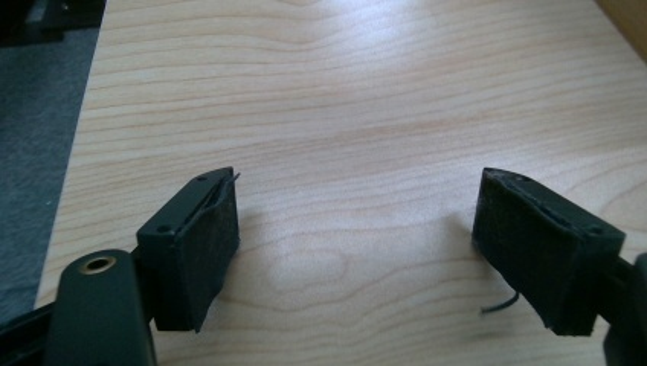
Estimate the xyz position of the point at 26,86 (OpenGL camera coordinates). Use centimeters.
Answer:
(-73.8, 24.2, -81.7)

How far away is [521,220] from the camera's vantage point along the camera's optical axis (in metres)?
0.073

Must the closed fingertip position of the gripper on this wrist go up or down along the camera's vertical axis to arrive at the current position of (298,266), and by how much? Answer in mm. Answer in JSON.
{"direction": "down", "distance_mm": 24}

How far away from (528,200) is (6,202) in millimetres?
936

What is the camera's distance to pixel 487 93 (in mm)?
128

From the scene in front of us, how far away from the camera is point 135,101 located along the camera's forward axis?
132 mm

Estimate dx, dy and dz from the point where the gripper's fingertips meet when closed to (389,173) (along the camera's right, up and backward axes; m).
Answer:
(0.013, 0.005, -0.004)

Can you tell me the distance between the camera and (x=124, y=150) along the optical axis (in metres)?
0.122

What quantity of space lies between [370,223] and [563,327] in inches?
2.23

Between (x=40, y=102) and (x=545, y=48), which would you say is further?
(x=40, y=102)

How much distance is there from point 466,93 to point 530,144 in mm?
30

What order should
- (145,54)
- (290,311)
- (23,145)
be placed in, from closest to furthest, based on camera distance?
1. (290,311)
2. (145,54)
3. (23,145)

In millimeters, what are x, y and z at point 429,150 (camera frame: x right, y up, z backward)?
(38, 12, -119)

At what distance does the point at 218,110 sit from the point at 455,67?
0.097 m

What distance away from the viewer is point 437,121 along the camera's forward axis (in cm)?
12.4

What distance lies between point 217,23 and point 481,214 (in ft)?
0.440

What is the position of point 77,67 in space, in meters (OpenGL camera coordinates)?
(-0.630, 0.295, -0.839)

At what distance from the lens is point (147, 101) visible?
0.431 ft

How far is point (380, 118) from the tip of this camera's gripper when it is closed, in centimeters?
3.2

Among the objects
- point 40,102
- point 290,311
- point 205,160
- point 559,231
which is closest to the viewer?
point 559,231

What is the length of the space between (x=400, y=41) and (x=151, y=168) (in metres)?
0.112

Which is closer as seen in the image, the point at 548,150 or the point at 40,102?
the point at 548,150

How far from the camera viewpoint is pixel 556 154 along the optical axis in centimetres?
11.6

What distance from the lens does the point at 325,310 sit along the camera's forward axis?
0.098 meters

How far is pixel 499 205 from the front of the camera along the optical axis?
0.080 metres

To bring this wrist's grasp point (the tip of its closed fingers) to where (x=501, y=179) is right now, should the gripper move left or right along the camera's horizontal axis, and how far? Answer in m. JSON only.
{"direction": "right", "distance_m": 0.034}

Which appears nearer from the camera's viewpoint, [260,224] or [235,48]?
[260,224]
